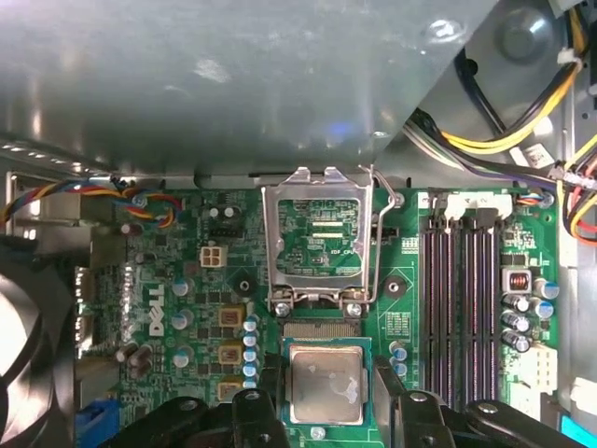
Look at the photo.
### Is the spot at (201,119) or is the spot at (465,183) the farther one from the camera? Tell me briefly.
Looks like the spot at (465,183).

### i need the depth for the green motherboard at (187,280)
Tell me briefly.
Around 188 millimeters.

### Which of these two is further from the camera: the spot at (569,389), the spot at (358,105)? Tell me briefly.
The spot at (569,389) is deeper.

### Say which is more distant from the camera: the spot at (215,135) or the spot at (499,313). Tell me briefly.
The spot at (499,313) sits farther back.

